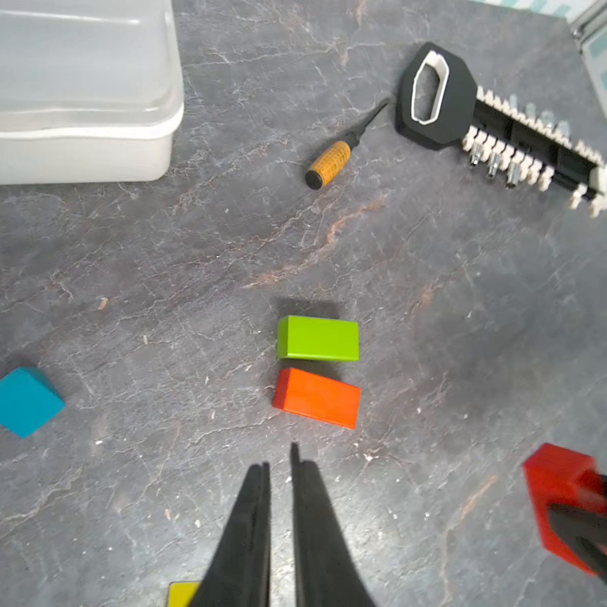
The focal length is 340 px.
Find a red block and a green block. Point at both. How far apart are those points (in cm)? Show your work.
Red block: at (324, 399), depth: about 25.2 cm
Green block: at (310, 338), depth: about 26.0 cm
Difference in the image plane: about 4.3 cm
Depth difference = 26.0 - 25.2 = 0.8 cm
Total distance = sqrt(difference in the image plane^2 + depth difference^2) = sqrt(4.3^2 + 0.8^2) = 4.4 cm
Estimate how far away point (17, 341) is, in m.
0.23
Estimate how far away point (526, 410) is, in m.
0.34
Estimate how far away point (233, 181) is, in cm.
30.2
